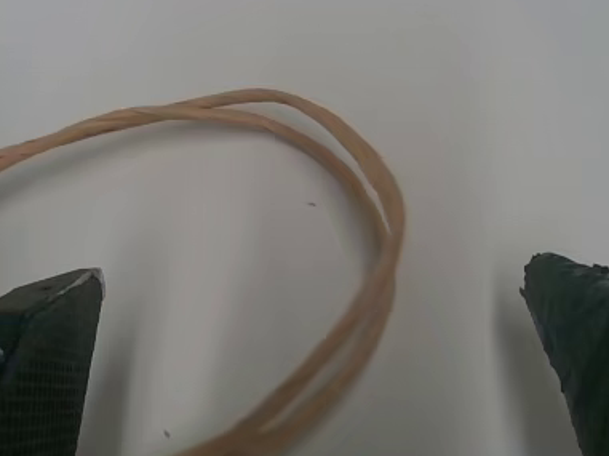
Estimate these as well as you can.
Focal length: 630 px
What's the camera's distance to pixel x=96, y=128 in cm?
Roughly 13.8 centimetres from the viewpoint.
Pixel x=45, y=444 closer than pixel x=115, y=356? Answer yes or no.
Yes
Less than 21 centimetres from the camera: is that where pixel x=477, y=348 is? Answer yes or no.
Yes
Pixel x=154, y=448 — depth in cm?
10.4 centimetres from the camera.
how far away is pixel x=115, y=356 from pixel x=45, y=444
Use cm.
About 4.1 centimetres, straight-line.
